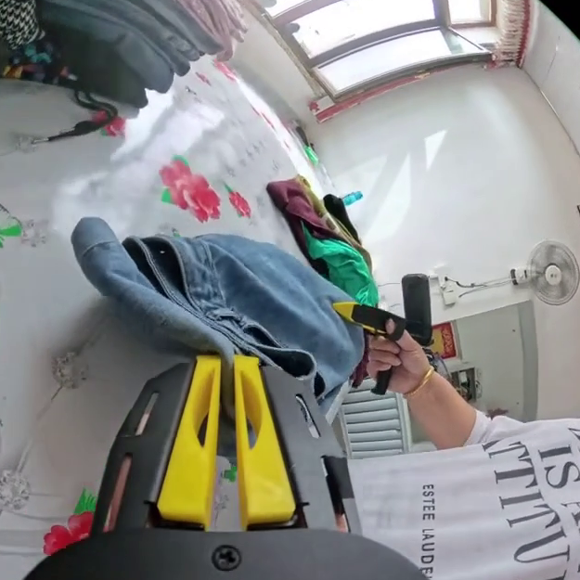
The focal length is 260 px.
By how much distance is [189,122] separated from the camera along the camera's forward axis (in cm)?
57.1

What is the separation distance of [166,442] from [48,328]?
203 mm

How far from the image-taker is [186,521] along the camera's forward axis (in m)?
0.044

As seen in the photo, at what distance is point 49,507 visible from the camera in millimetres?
94

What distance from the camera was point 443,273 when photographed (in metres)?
2.341

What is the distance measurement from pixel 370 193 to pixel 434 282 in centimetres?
99.8

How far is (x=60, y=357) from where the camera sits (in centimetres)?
16.5

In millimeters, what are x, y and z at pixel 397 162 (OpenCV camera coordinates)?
(1034, -1214, 2310)

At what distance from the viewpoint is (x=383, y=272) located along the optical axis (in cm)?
251.3

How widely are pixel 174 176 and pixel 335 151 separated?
2.461m

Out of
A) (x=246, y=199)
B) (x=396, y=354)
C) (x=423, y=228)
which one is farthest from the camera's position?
(x=423, y=228)

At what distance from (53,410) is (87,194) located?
10.08 inches

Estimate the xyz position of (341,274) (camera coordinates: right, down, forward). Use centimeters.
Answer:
(18.6, -6.0, 95.6)

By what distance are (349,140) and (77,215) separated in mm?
2718

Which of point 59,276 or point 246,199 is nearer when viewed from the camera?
point 59,276

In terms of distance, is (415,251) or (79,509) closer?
(79,509)

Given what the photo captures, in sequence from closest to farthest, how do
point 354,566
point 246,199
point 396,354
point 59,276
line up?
point 354,566, point 59,276, point 396,354, point 246,199

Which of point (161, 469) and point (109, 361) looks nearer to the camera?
point (161, 469)

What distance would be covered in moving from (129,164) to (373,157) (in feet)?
8.284

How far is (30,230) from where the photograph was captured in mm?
175

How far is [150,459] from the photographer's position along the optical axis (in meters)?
0.055

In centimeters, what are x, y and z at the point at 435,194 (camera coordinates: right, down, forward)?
(135.3, -92.4, 224.1)

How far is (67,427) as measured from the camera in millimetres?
143
